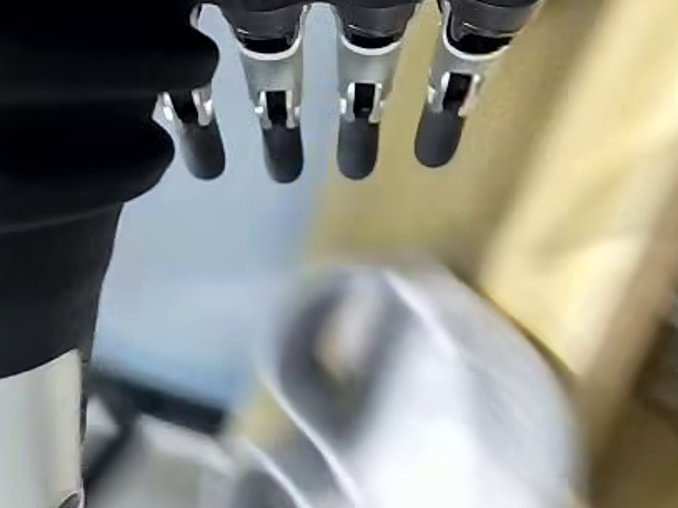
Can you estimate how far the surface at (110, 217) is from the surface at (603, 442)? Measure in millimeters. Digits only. 216
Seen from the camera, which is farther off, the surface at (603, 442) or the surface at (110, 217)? surface at (603, 442)
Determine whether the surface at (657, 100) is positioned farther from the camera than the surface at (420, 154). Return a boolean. True
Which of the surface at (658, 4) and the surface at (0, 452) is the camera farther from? surface at (658, 4)
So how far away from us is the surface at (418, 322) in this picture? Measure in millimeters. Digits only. 217
